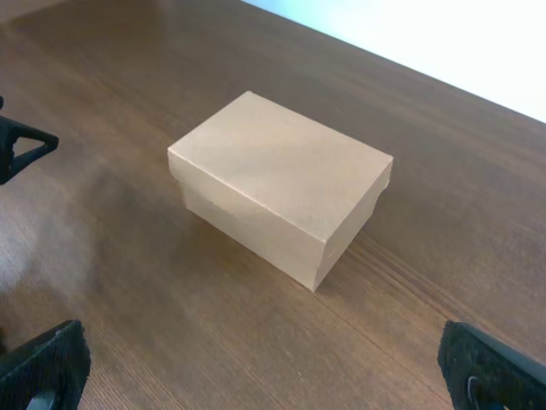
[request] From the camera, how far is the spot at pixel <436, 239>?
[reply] about 17.5 inches
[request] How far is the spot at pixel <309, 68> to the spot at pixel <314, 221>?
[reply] about 17.5 inches
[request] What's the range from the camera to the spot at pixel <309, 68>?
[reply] about 27.0 inches
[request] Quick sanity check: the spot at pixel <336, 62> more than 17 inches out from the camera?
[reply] yes
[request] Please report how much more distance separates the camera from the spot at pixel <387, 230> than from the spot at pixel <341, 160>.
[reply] about 2.8 inches
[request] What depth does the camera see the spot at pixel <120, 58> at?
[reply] about 27.5 inches
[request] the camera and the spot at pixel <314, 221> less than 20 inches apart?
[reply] yes
